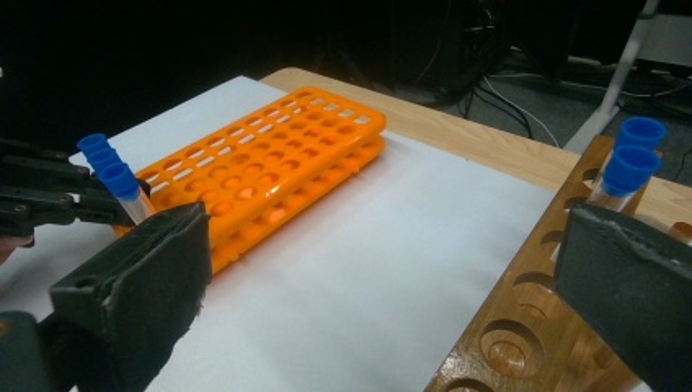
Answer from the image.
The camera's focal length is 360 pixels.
**Question:** I'm wondering how far the spot at pixel column 368, row 149 is from the spot at pixel column 554, row 347.
[A] 247 millimetres
[B] 127 millimetres
**Answer:** [A]

**Question:** Estimate the distance that separates the spot at pixel column 149, row 38 and the spot at pixel column 317, row 316.
[A] 1057 millimetres
[B] 1491 millimetres
[C] 750 millimetres
[D] 2102 millimetres
**Answer:** [A]

**Question:** Is the spot at pixel column 317, row 316 more remote from the camera than the spot at pixel column 149, row 38?
[A] No
[B] Yes
**Answer:** [A]

**Question:** Calculate the distance from the spot at pixel column 439, row 164 to the spot at pixel column 684, row 201.
[A] 412 millimetres
[B] 213 millimetres
**Answer:** [B]

**Question:** What's the z-distance of the spot at pixel column 428, row 283 from the camera?
[A] 257 millimetres
[B] 149 millimetres
**Answer:** [A]

